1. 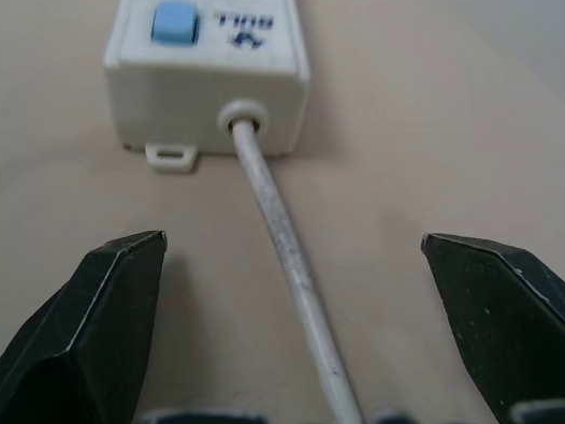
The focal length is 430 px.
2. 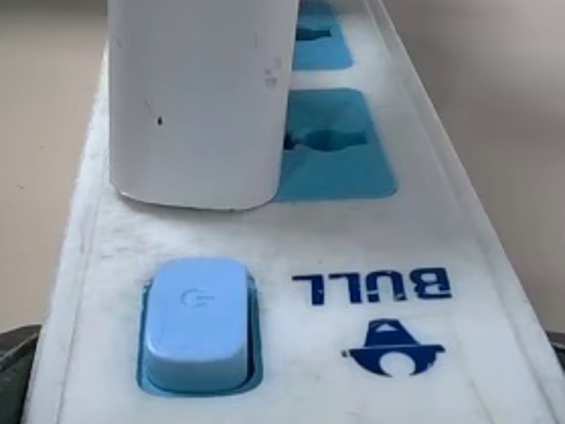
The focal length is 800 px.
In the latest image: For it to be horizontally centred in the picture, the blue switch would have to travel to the right.
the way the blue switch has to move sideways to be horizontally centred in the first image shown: right.
